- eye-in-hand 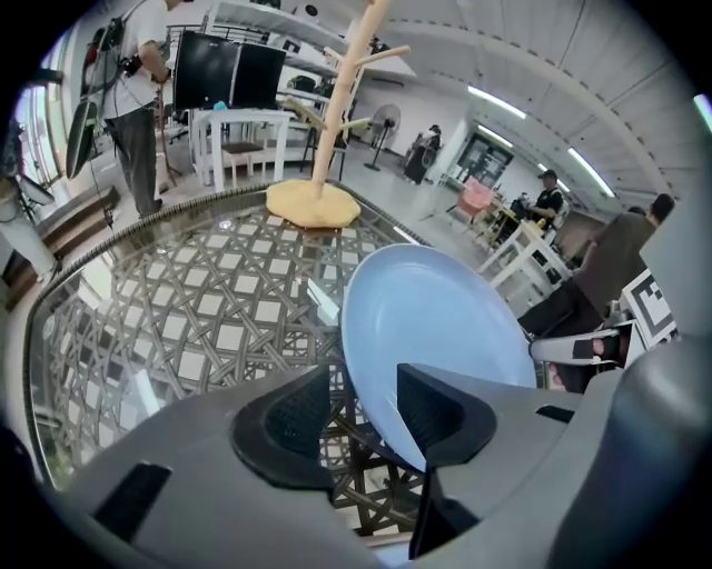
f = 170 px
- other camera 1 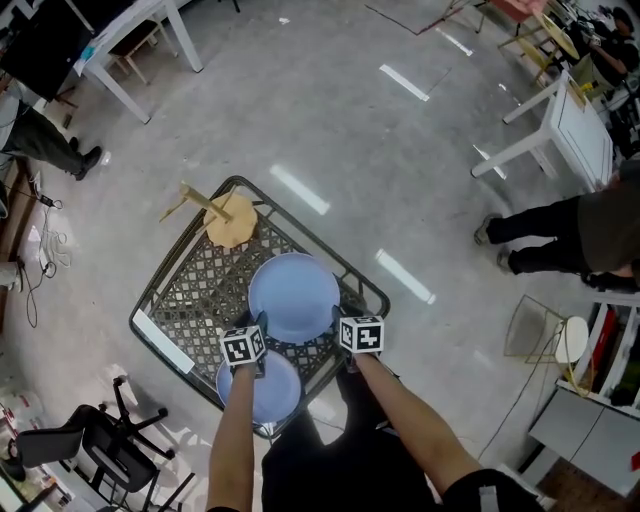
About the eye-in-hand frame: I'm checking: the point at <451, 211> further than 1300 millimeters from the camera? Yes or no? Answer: yes
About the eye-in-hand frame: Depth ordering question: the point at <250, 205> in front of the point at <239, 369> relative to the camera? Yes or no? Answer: no
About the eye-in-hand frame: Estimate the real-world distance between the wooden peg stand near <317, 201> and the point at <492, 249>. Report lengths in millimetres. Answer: approx. 3416 millimeters
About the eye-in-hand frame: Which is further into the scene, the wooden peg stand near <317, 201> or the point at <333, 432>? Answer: the wooden peg stand near <317, 201>
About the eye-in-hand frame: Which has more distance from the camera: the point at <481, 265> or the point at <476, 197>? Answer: the point at <476, 197>
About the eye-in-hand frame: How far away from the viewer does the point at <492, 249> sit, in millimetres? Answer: approx. 2582 millimeters
